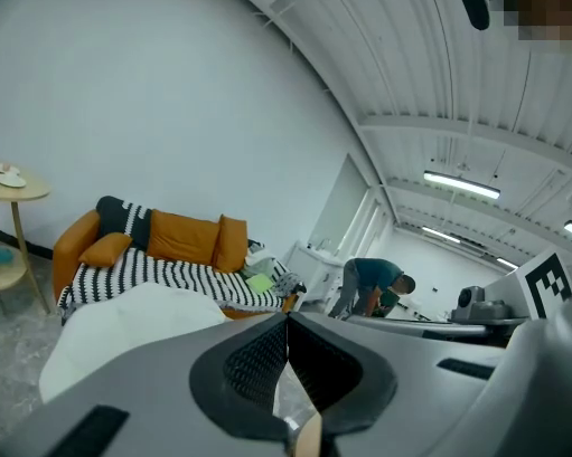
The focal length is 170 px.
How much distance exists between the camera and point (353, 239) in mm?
3644

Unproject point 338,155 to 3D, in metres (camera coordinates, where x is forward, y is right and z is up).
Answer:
(2.373, 0.798, 1.110)

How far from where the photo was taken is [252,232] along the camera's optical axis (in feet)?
5.97

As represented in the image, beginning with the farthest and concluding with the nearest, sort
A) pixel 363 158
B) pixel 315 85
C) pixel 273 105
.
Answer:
1. pixel 363 158
2. pixel 315 85
3. pixel 273 105

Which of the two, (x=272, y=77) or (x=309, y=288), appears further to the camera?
(x=309, y=288)

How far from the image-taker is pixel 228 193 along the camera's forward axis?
1508mm

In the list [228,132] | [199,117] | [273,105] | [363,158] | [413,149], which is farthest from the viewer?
[363,158]

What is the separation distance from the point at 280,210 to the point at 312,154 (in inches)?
33.26

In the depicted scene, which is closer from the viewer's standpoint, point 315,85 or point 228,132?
point 228,132

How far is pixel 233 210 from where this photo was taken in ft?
5.21

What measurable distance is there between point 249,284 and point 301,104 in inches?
77.96

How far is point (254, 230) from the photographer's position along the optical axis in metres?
1.83

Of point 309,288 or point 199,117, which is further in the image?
point 309,288

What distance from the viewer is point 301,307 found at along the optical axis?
7.229 feet

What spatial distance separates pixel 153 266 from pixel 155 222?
310 millimetres

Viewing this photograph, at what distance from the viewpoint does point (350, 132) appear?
2380mm

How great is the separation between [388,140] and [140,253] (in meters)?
3.44

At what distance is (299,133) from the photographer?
1.78m

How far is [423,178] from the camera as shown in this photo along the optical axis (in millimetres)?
2688

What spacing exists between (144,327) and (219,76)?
1.75 meters

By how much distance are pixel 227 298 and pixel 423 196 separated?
4056mm

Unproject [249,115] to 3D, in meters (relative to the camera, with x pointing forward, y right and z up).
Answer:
(1.364, -0.344, 1.045)

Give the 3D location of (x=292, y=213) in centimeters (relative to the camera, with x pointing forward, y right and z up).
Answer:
(213.1, 8.5, 18.6)
